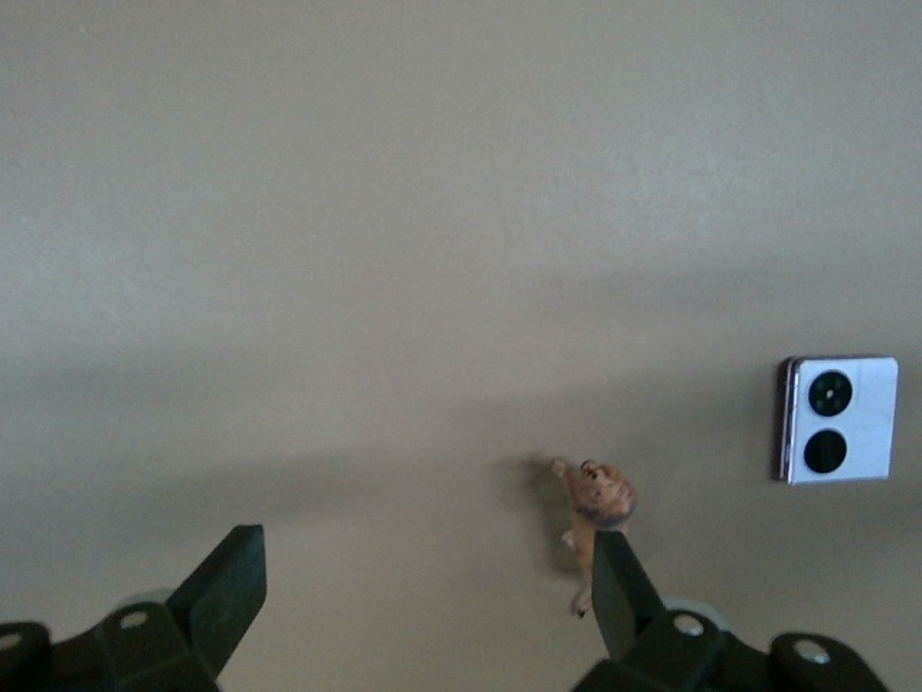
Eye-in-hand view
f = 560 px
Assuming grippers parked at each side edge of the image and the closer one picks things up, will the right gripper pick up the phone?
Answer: Yes
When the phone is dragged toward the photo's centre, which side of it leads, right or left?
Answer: Left
